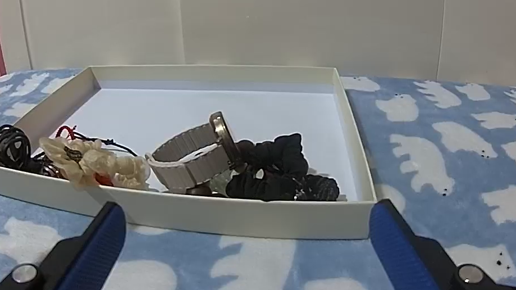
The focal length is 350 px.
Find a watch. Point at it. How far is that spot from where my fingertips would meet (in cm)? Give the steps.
Where the fingertips would meet: at (248, 201), depth ≈ 12.9 cm
Watch: at (177, 175), depth ≈ 23.3 cm
Forward = object depth − fingertip depth = 23.3 − 12.9 = 10.4 cm
Right of the fingertips ≈ -4.8 cm
Down from the fingertips ≈ 1.1 cm
Straight-line distance = √(forward² + right² + down²) = √(10.4² + (-4.8)² + 1.1²) = 11.5 cm
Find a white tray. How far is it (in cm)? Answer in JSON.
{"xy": [137, 106], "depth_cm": 40.2}
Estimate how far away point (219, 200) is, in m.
0.205
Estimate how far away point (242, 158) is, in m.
0.248
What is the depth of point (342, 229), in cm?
20.6
